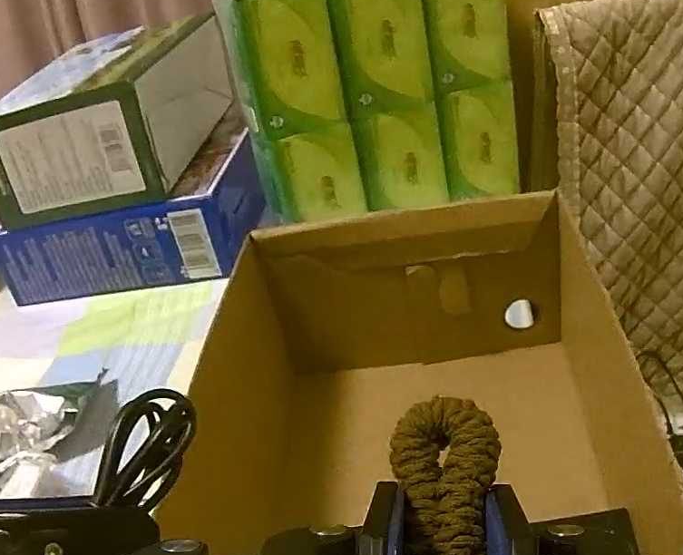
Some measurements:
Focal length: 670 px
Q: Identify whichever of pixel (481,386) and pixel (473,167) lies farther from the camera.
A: pixel (473,167)
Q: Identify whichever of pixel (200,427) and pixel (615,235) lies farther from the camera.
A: pixel (615,235)
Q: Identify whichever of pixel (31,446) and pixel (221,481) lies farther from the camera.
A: pixel (31,446)
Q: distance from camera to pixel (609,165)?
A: around 68.9 centimeters
